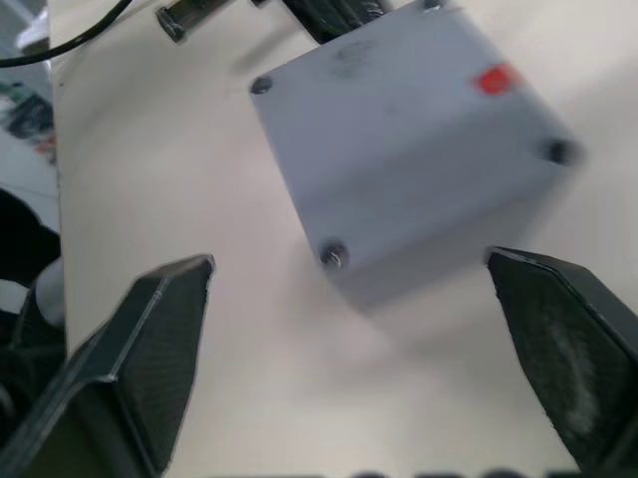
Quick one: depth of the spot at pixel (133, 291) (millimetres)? 70
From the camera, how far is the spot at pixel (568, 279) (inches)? 2.8
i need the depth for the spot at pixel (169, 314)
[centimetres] 7.2
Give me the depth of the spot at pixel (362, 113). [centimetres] 12.4
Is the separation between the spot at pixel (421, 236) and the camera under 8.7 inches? Yes.
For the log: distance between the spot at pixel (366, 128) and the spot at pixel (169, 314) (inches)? 3.2
